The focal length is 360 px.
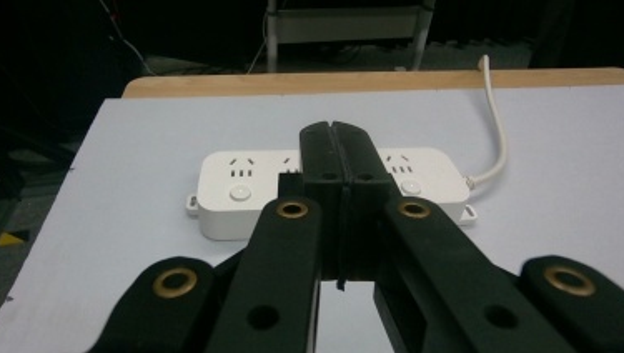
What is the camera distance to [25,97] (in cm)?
109.8

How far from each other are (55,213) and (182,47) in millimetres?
1752

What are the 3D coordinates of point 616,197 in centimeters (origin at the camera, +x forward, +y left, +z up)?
(33.7, -28.1, -1.9)

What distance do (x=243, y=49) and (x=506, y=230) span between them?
1.806 meters

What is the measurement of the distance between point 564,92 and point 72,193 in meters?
0.603

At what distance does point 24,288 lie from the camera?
0.225 m

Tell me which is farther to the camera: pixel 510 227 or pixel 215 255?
pixel 510 227

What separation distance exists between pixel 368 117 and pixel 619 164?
10.36 inches

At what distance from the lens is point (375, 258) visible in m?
0.089

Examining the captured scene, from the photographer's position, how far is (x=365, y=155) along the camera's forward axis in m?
0.096

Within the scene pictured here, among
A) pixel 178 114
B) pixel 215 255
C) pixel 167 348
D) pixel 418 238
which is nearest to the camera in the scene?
pixel 167 348

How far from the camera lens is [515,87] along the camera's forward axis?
1.660ft

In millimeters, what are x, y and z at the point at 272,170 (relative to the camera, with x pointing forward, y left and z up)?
(278, 31, 5)

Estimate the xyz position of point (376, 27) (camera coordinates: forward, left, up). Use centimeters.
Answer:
(184.7, -33.2, 76.6)

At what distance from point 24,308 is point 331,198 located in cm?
23.3

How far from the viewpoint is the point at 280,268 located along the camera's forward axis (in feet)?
0.201

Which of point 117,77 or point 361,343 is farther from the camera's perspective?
point 117,77

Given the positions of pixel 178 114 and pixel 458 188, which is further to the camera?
pixel 178 114

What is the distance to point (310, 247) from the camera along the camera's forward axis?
0.219ft

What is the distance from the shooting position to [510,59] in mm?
2479

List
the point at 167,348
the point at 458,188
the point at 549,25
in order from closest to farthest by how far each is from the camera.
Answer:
the point at 167,348 < the point at 458,188 < the point at 549,25

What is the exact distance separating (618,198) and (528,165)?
0.254 ft

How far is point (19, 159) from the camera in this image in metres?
1.287
